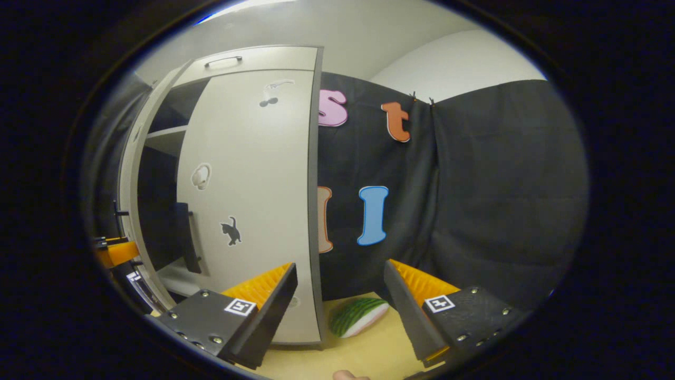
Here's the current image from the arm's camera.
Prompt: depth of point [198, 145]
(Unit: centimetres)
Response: 22.3

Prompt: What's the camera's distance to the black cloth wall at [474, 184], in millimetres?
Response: 668

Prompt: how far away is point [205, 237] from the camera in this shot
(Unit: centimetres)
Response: 22.5

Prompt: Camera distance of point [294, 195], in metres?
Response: 0.283

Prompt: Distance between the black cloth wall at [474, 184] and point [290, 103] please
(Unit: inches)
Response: 36.1

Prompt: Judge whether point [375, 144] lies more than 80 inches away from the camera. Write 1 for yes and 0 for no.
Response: 0

